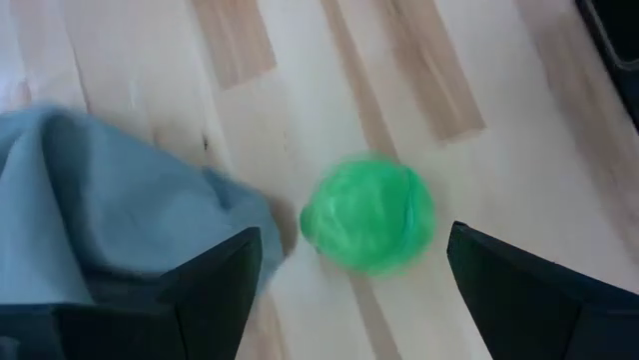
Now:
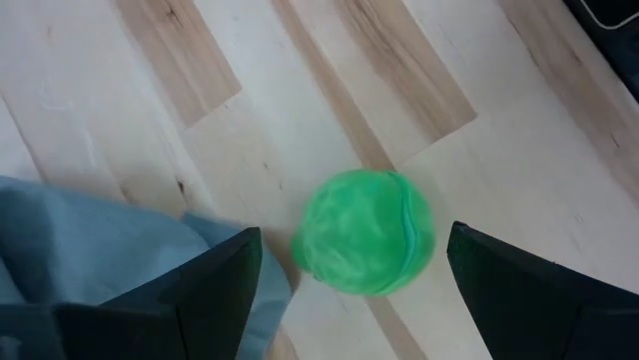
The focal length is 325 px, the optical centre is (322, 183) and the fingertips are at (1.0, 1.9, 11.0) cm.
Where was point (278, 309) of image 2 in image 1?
[269, 266]
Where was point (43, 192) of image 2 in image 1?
[89, 122]
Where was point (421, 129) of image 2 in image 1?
[430, 127]
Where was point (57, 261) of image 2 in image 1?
[90, 184]
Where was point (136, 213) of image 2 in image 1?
[163, 158]
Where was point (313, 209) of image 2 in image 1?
[326, 183]
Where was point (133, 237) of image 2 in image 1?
[157, 178]
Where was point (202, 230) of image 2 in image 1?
[216, 186]
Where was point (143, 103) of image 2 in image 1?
[187, 62]
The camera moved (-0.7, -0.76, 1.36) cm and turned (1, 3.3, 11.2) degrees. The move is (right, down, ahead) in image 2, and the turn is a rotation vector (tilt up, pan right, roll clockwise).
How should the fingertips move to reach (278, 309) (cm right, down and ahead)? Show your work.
Same point in image 1: (269, 266)
Lens distortion: small
Corrected for the turn = (269, 266) rotated by (-1, -3.3, -11.2) degrees = (267, 284)
Parallax in y = 284 - 309 = -25 px
Pixels from centre = 284 - 183 = 101 px
Depth = (focal length * move down - pixels from centre * move ahead) / parallax = (325 * (-0.76) - 101 * 1.36) / (-25) = (-247 - 137.36) / (-25) = -384.36 / (-25) = 15.4 cm
Right of the camera = (x - centre x) * depth / focal length = (278 - 322) * 15.4 / 325 = -2.1 cm
Down from the camera = (y - centre y) * depth / focal length = (309 - 183) * 15.4 / 325 = 6.0 cm
From the fingertips = (right, down, depth) - fingertips = (-2.1, 6.0, 15.4) - (1.0, 1.9, 11.0) = (-3.1, 4.1, 4.4) cm
Is that point where the fingertips would close? no
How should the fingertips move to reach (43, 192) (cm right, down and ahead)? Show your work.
Same point in image 1: (89, 122)
Lens distortion: small
Corrected for the turn = (89, 122) rotated by (-1, -3.3, -11.2) degrees = (53, 175)
Parallax in y = 175 - 192 = -17 px
Pixels from centre = 175 - 183 = -8 px
Depth = (focal length * move down - pixels from centre * move ahead) / parallax = (325 * (-0.76) - (-8) * 1.36) / (-17) = (-247 - (-10.88)) / (-17) = -236.12 / (-17) = 13.9 cm
Right of the camera: about -12.1 cm
Down from the camera: about 0.4 cm
From the fingertips = (right, down, depth) - fingertips = (-12.1, 0.4, 13.9) - (1.0, 1.9, 11.0) = (-13.1, -1.5, 2.9) cm
Is that point where the fingertips would close? no
